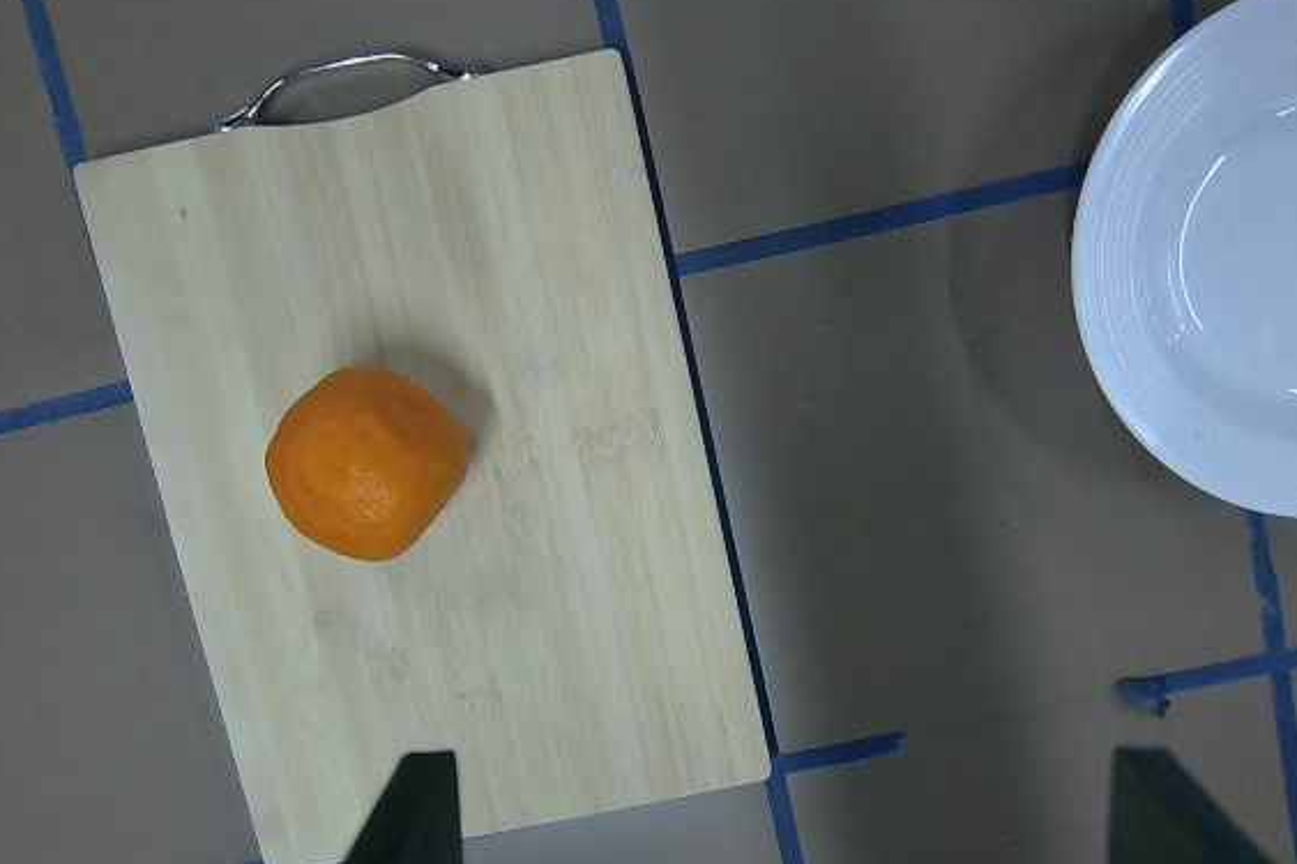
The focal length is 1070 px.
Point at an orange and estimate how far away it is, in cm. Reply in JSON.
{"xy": [367, 452], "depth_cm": 41.5}
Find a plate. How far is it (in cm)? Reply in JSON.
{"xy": [1247, 252], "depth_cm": 46.6}
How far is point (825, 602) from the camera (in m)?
0.49
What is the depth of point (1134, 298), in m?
0.45
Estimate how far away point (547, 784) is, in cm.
50.0
